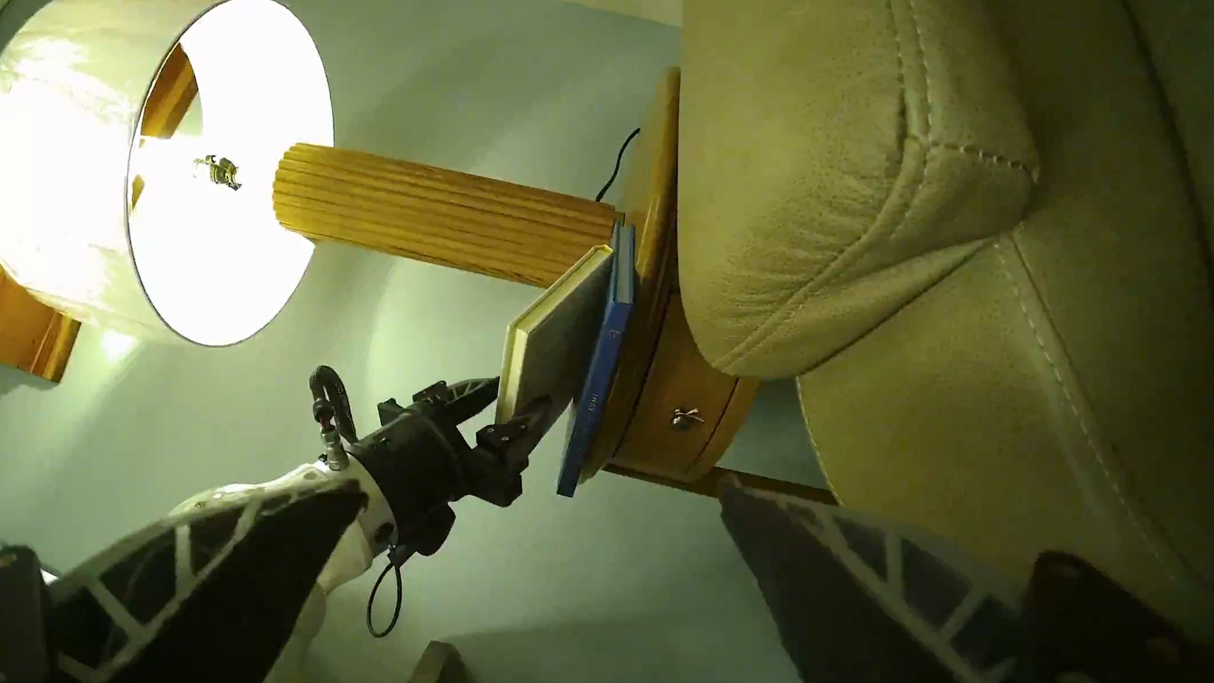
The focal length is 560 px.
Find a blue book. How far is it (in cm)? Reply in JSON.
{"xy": [589, 407], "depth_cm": 41.6}
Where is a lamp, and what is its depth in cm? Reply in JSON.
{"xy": [150, 237], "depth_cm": 102.0}
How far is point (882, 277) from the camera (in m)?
0.17
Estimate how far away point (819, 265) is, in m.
0.17
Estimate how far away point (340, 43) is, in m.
1.23
